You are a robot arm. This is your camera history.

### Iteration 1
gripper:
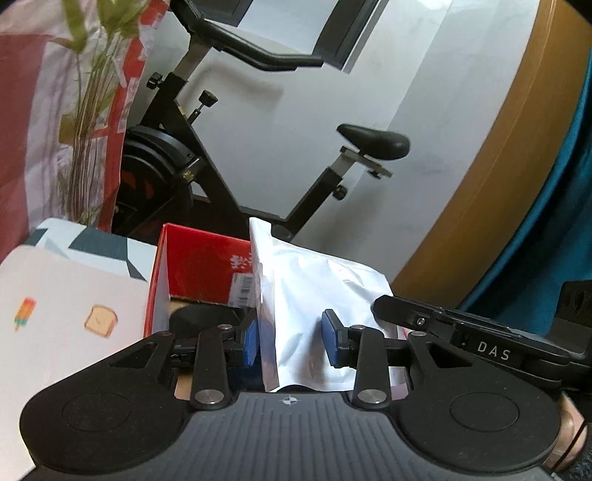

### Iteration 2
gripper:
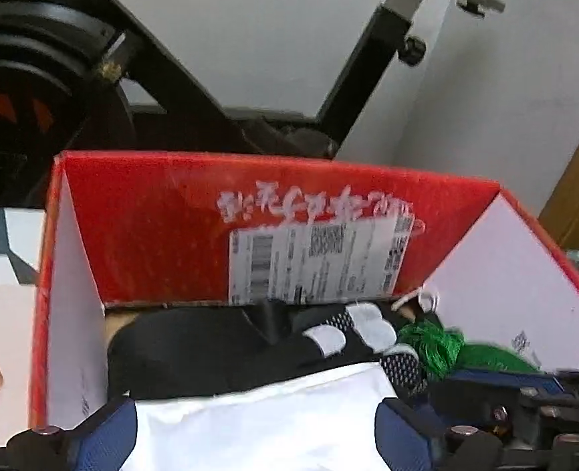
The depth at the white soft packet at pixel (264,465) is 0.20 m.
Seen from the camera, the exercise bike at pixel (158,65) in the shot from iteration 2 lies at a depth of 0.74 m.
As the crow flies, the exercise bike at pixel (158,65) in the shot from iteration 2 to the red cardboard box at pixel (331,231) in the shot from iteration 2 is 0.55 m.
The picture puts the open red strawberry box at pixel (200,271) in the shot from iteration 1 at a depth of 0.34 m.
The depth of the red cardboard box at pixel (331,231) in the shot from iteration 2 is 0.32 m.
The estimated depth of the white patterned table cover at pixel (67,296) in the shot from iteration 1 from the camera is 0.27 m.
